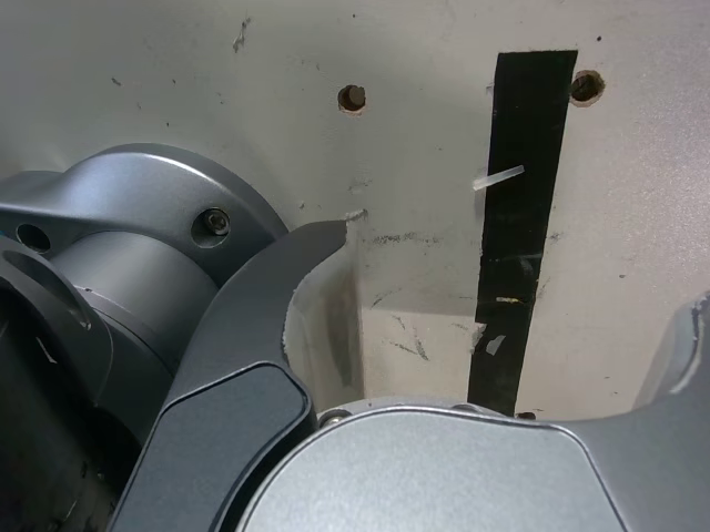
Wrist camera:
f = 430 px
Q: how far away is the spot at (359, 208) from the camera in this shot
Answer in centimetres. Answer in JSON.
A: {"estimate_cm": 15.0}
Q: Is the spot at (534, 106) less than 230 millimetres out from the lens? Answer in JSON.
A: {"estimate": true}
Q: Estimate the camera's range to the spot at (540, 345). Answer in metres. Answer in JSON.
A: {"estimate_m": 0.168}
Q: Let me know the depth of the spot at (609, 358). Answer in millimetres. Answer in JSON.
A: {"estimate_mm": 165}
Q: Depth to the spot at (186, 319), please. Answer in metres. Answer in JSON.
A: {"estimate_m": 0.139}
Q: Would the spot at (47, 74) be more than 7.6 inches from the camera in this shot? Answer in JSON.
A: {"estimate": false}
